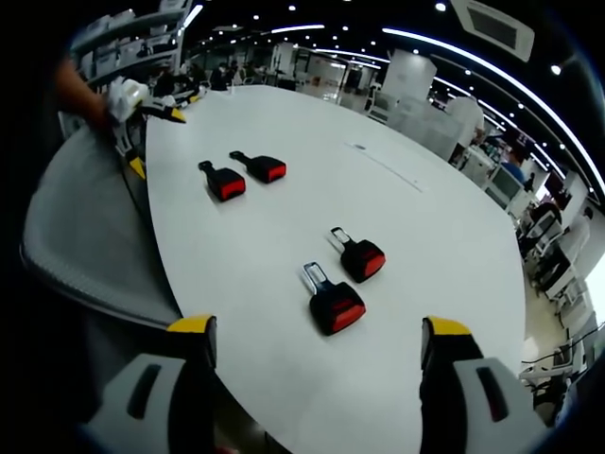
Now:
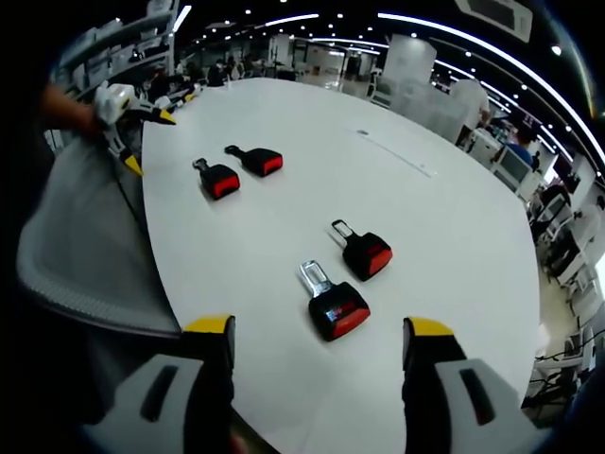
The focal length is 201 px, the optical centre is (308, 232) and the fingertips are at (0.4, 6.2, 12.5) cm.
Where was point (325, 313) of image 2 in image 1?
[324, 310]
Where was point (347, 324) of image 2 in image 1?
[345, 320]
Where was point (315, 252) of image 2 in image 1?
[314, 255]
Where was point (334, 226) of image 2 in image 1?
[333, 233]
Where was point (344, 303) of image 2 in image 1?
[342, 301]
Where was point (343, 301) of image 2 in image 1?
[341, 299]
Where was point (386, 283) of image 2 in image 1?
[379, 285]
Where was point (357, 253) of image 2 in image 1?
[354, 258]
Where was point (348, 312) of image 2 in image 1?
[346, 309]
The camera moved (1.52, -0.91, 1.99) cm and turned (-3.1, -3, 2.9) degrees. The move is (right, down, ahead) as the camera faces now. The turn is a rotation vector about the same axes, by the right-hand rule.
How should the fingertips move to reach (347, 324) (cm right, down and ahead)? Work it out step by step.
Same point in image 1: (345, 320)
Lens distortion: too large to triangulate
Depth ~ 16.9 cm
Right of the camera ~ 3.5 cm
Down from the camera ~ 8.5 cm
From the fingertips = (right, down, depth) - fingertips = (3.5, 8.5, 16.9) - (0.4, 6.2, 12.5) = (3.1, 2.3, 4.4) cm
Between the fingers? no
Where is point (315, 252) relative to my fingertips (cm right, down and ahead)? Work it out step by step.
Same point in image 1: (314, 255)
Lens distortion: too large to triangulate
Depth ~ 24.7 cm
Right of the camera = (x - centre x) * depth / focal length = (315 - 308) * 24.7 / 201 = 0.9 cm
Down from the camera = (y - centre y) * depth / focal length = (252 - 232) * 24.7 / 201 = 2.5 cm
From the fingertips = (right, down, depth) - fingertips = (0.9, 2.5, 24.7) - (0.4, 6.2, 12.5) = (0.5, -3.7, 12.2) cm
Between the fingers? no
